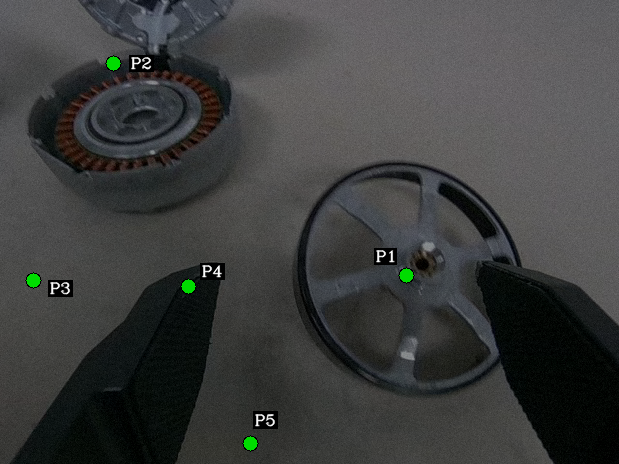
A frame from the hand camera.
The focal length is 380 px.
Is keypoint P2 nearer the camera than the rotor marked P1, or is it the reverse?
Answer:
the rotor marked P1
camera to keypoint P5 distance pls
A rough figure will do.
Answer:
around 0.11 meters
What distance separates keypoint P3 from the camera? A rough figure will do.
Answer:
around 0.15 meters
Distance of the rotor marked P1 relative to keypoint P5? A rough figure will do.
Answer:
around 0.07 meters
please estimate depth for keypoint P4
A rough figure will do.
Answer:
around 0.08 meters
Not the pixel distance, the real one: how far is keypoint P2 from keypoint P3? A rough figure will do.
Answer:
around 0.11 meters
